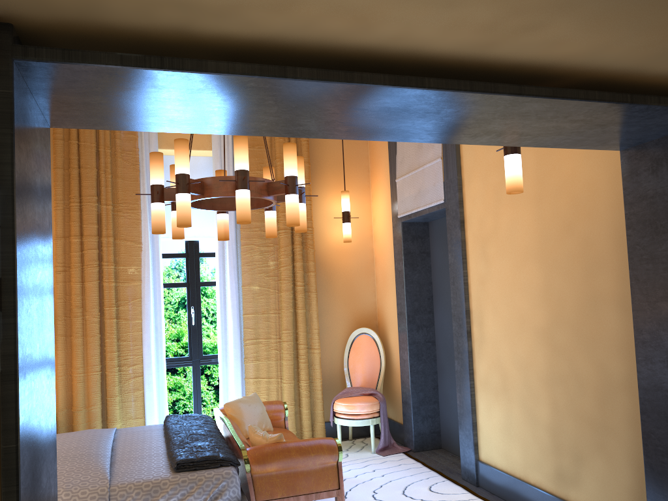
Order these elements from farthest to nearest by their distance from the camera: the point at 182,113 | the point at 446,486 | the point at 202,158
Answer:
1. the point at 202,158
2. the point at 446,486
3. the point at 182,113

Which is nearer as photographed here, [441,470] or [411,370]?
[441,470]

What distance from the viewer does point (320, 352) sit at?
19.7 feet

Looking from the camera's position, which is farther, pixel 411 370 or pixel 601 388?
pixel 411 370

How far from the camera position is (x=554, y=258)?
139 inches

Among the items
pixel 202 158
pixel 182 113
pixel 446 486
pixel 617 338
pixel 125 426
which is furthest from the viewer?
pixel 202 158

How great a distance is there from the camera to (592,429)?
3260 millimetres

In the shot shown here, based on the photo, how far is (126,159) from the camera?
5393mm

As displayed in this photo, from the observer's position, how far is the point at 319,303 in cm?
604

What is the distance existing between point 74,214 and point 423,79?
4281mm

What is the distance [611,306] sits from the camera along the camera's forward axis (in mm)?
3098

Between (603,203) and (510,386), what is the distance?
1.47 m

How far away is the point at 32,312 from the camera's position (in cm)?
157

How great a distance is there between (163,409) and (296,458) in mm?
2380

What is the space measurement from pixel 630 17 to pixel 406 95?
0.64 metres

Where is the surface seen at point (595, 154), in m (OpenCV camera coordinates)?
(1.44, -0.59, 3.17)

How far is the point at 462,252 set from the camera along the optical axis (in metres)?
4.47

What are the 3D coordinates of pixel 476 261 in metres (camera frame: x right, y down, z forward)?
(1.07, -0.01, 4.35)

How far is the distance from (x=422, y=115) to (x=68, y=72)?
1130 mm

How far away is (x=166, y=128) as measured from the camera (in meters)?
2.05

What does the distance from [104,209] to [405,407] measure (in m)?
3.35

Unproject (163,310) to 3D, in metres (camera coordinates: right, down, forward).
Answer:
(-1.62, 0.46, 5.50)

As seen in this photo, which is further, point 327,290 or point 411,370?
point 327,290
